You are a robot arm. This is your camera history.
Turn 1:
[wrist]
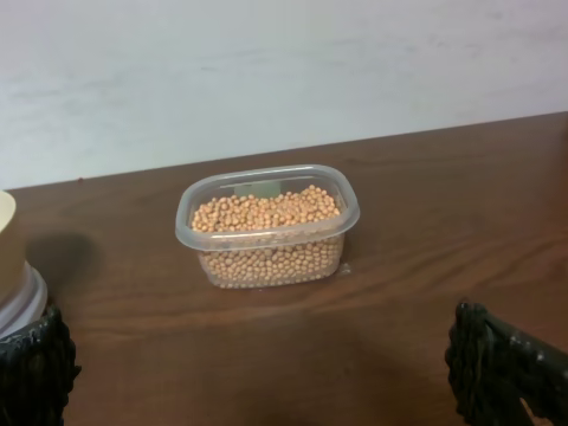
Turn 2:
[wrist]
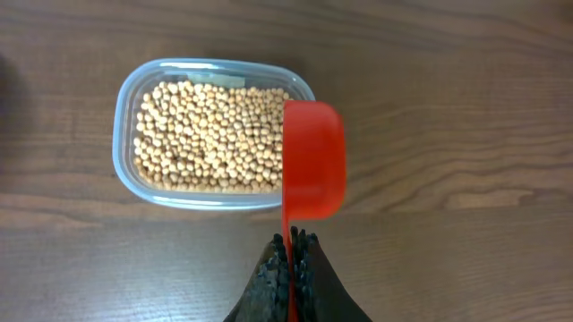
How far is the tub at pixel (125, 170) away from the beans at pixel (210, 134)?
0.070 m.
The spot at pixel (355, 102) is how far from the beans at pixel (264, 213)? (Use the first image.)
0.318 m.
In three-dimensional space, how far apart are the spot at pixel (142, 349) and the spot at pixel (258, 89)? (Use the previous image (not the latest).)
0.400 m.
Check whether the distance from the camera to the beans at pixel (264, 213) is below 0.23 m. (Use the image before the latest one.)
No.
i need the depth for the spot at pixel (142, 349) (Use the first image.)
0.302 m.
